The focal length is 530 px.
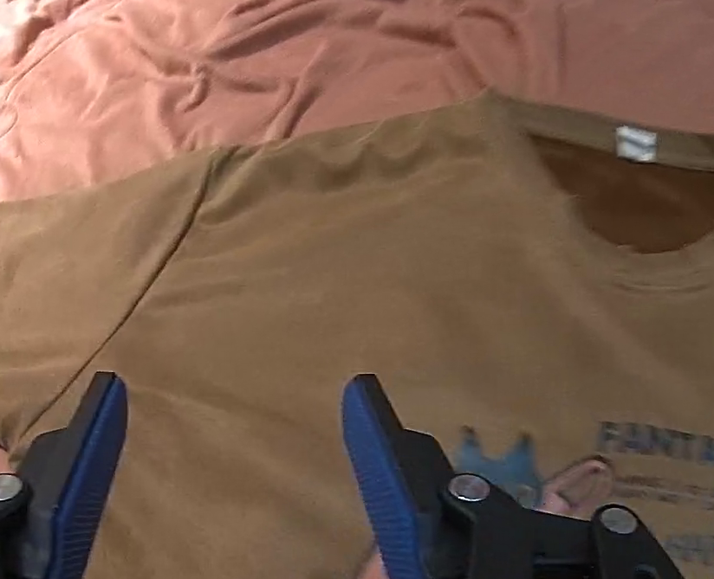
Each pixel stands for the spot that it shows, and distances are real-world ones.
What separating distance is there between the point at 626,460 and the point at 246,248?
0.246m

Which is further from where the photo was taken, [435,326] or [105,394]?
[435,326]

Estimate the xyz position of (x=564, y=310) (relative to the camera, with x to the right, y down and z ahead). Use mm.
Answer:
(116, 13, 283)

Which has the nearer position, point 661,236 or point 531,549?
point 531,549

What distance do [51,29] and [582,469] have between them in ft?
2.182

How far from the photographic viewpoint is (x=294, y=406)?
0.844ft

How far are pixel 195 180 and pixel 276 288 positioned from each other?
11.5 centimetres

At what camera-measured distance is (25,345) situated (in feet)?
0.922

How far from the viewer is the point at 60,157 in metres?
0.385

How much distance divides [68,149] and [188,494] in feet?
1.039

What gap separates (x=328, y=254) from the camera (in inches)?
12.45

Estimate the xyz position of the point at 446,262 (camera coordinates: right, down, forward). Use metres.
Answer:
(0.051, -0.015, 0.305)

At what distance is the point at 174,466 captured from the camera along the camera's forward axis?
230 mm

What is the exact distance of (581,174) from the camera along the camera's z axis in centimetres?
32.5

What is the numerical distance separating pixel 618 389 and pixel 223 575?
0.682 feet

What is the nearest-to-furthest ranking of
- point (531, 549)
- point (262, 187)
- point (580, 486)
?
point (531, 549) < point (580, 486) < point (262, 187)

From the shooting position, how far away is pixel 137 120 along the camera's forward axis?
1.303 ft

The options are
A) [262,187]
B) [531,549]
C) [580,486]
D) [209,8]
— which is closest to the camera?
[531,549]

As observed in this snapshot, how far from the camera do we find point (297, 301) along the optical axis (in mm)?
298

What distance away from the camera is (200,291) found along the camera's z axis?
30.3 centimetres

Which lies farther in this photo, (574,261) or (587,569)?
(574,261)

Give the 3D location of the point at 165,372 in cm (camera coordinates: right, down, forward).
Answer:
(-9.9, 4.5, 26.9)

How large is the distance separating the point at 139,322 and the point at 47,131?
243mm
